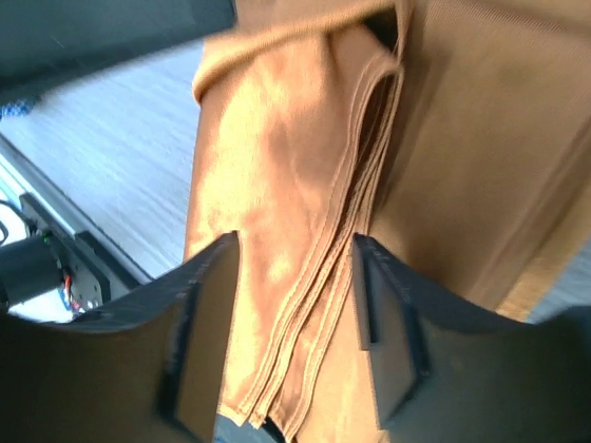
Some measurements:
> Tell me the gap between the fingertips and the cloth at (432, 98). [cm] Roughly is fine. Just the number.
7
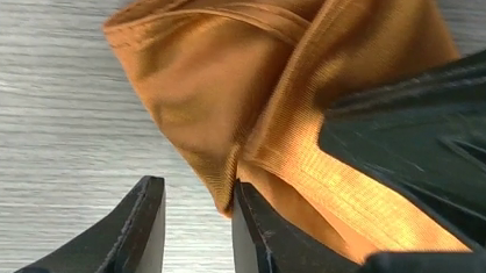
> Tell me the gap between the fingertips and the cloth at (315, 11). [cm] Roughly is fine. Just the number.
7
